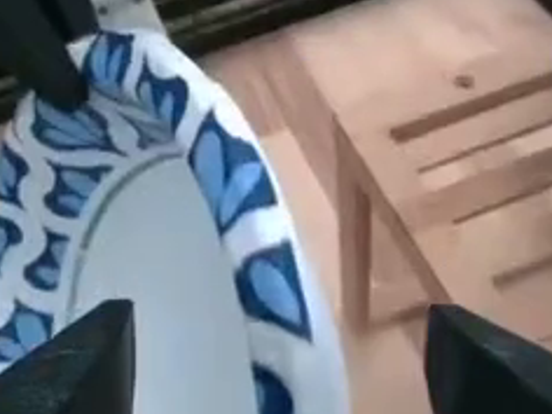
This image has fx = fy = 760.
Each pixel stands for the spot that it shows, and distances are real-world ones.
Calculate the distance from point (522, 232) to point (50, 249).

roughly 16.0 centimeters

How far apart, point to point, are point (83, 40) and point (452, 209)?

roughly 15.2 centimeters

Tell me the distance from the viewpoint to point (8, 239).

roughly 22.9 centimeters

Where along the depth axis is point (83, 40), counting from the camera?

roughly 18.2 centimeters

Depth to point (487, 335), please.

roughly 9.4 centimeters

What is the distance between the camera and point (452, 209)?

roughly 27.9 centimeters

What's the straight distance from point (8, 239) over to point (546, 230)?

roughly 18.0 centimeters

